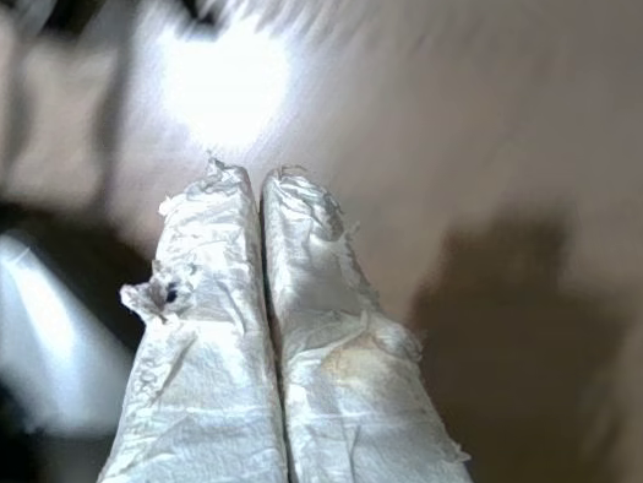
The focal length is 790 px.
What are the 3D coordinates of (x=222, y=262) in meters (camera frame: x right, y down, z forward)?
(-0.013, 0.003, 0.096)

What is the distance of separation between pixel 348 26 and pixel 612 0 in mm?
227

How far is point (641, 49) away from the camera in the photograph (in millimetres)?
740

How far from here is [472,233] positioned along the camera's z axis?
0.767 meters

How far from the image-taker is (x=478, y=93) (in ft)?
2.448

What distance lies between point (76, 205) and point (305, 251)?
0.700m

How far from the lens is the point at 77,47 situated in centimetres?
73.6

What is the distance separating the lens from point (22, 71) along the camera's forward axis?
2.425 ft

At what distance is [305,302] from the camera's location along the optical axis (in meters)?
0.095

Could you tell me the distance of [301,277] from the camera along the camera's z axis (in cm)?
9.8

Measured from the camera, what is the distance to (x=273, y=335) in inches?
3.68

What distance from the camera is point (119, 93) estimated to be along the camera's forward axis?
29.24 inches

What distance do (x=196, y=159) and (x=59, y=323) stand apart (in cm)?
28.3

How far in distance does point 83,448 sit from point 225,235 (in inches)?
18.48

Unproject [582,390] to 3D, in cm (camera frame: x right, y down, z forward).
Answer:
(24.0, 14.1, 79.3)

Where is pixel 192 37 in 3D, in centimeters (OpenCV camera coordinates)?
(-12.4, -19.3, 73.6)

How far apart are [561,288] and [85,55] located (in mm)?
501

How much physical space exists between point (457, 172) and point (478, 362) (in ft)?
0.603
